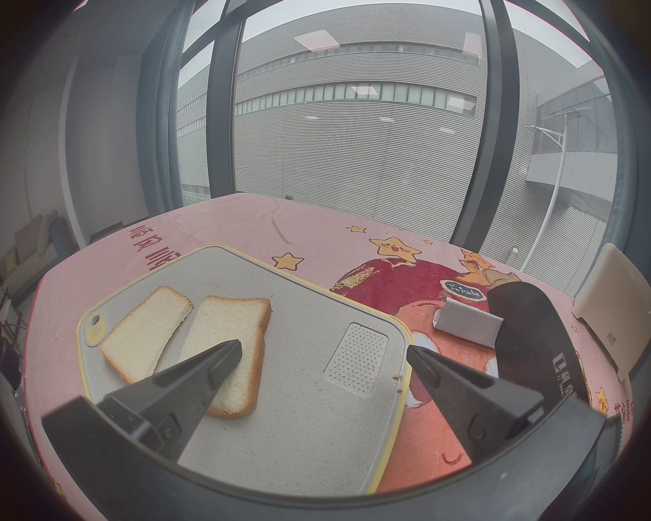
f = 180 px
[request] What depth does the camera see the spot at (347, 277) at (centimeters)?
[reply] 19.0 centimeters
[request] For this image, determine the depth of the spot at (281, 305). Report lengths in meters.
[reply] 0.142 meters
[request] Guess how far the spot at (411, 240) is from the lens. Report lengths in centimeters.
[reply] 30.2 centimeters
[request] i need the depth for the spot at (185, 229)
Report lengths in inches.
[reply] 10.2 inches
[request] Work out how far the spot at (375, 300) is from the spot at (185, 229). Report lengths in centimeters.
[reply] 32.1 centimeters
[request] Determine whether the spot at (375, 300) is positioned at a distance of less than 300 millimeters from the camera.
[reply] yes
